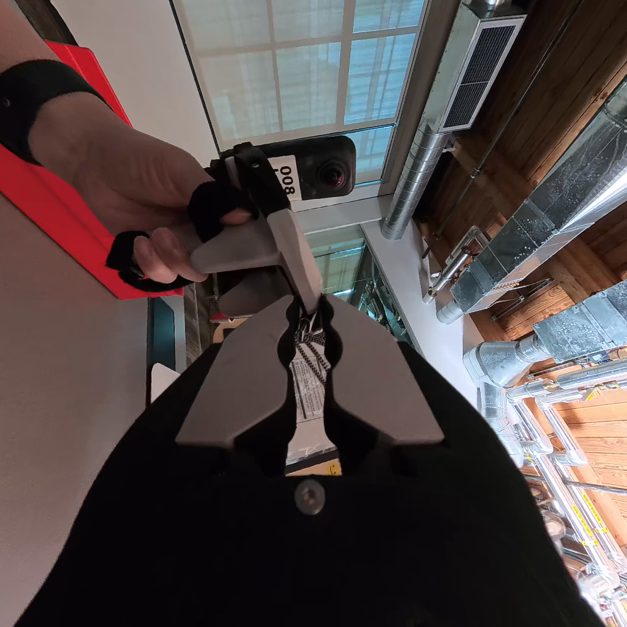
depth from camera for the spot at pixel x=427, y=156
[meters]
2.60 m

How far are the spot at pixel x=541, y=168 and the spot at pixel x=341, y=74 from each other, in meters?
2.01 m

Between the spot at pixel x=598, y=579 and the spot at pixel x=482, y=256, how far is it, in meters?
2.54 m

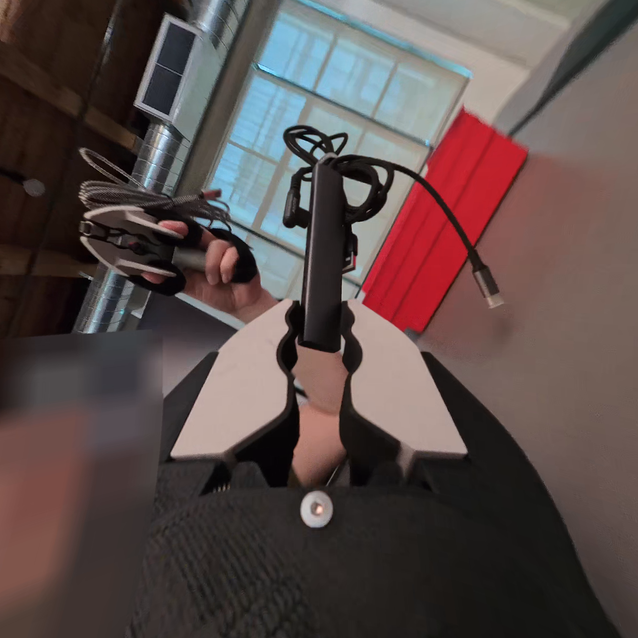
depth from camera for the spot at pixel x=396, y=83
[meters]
2.73 m

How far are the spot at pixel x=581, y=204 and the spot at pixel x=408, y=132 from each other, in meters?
3.21 m

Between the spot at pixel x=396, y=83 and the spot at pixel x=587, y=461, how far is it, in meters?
3.62 m

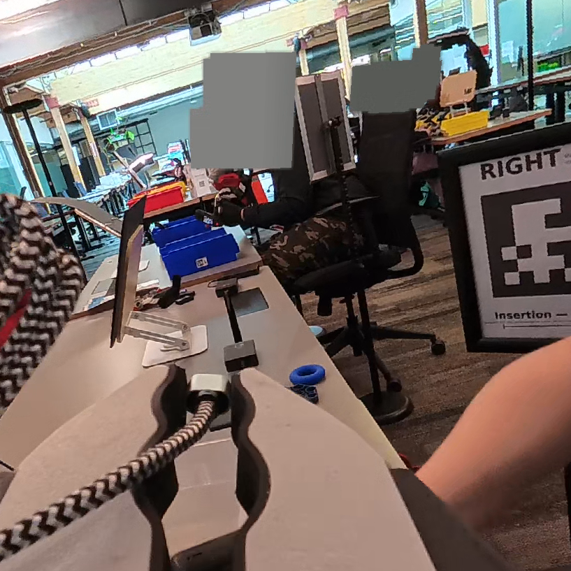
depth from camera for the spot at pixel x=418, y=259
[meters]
2.46 m

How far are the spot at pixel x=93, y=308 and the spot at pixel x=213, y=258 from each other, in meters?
0.49 m

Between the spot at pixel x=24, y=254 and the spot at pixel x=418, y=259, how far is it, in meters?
2.44 m

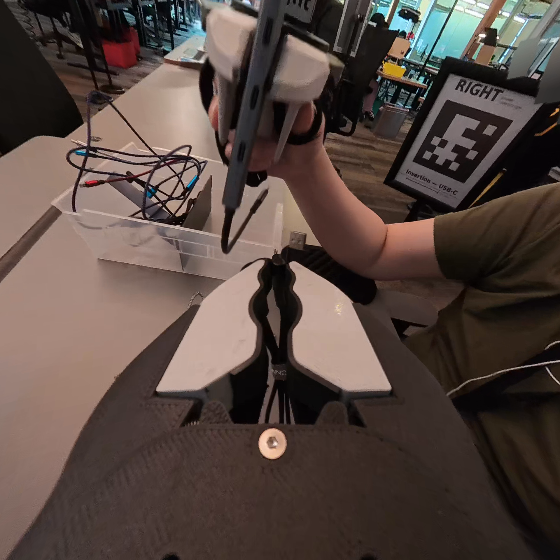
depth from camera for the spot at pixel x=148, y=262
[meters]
0.37 m

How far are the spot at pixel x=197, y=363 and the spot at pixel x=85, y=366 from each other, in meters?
0.29 m

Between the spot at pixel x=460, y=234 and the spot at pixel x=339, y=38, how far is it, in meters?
1.64 m

